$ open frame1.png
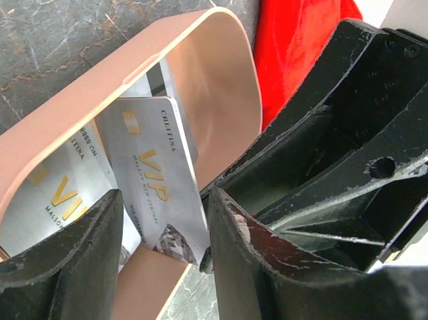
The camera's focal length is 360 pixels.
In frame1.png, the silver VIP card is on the left.
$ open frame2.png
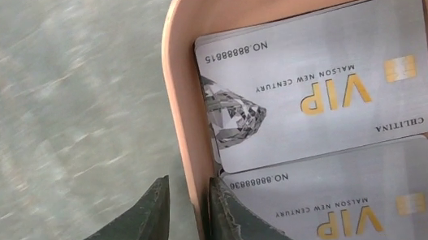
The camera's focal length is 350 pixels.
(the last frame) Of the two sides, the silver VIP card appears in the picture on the right.
